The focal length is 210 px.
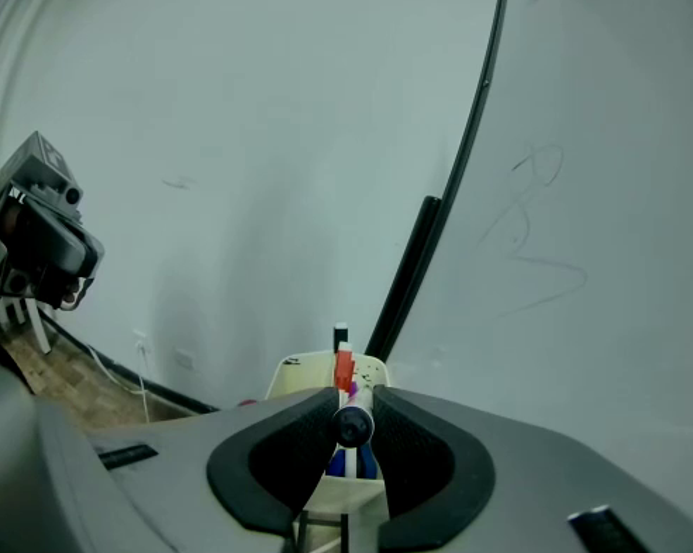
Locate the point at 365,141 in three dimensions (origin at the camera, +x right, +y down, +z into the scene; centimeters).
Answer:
(4.9, -37.4, 53.0)

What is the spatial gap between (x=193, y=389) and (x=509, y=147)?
1.247m

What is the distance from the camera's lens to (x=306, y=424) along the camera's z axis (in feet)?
0.254

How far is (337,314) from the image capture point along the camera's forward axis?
695mm

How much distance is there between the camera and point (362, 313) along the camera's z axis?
0.694 meters

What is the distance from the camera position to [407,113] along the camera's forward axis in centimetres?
50.1

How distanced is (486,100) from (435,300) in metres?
0.172

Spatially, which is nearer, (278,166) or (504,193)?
(504,193)

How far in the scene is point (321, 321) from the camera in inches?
27.66

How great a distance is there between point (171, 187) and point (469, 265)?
82.3 cm

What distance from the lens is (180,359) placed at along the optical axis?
2.495 feet

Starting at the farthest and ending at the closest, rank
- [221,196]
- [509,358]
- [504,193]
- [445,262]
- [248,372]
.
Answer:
[248,372], [221,196], [445,262], [504,193], [509,358]

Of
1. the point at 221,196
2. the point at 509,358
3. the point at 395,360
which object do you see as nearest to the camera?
the point at 509,358

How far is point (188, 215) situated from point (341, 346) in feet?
2.254

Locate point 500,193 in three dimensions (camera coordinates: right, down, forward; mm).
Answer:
(86, -47, 99)

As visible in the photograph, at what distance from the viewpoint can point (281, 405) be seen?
8.2 cm

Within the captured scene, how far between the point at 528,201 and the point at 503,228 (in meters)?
0.019

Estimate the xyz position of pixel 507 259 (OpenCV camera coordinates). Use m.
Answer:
(0.076, -0.008, 0.085)

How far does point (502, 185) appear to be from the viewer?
0.323 feet

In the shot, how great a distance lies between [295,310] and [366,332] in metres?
0.256

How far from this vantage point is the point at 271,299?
0.674 meters

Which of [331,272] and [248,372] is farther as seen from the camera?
[248,372]

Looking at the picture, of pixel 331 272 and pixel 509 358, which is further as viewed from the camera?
pixel 331 272
